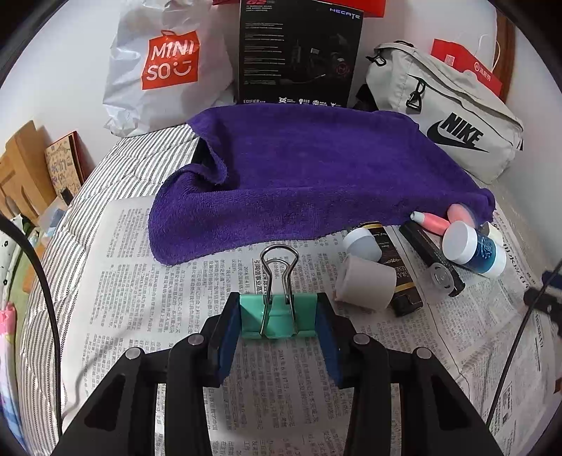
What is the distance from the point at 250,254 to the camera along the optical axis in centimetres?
14.8

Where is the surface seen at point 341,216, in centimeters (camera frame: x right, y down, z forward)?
(4.6, -2.0, 15.2)

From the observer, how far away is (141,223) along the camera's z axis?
157mm

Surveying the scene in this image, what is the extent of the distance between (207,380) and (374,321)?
0.341 feet

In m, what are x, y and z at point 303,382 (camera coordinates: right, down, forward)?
(0.014, 0.073, 0.096)

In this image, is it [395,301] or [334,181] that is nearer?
[395,301]

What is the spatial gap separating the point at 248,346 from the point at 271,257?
0.06 metres

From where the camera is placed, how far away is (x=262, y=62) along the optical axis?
0.27 meters

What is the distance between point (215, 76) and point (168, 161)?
169 mm

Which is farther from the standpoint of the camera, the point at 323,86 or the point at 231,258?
the point at 323,86

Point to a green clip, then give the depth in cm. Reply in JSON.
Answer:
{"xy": [279, 316], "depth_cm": 10.6}

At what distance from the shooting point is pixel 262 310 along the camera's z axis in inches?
4.19

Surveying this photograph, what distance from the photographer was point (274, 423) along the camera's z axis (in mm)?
80

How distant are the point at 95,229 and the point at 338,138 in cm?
31.2

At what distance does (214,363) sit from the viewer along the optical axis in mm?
65

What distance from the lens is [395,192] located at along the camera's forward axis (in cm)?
14.6

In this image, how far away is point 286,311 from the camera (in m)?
0.11

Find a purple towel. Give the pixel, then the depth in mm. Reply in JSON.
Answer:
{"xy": [309, 168], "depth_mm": 208}

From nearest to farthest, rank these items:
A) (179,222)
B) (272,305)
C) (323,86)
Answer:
(272,305) → (179,222) → (323,86)
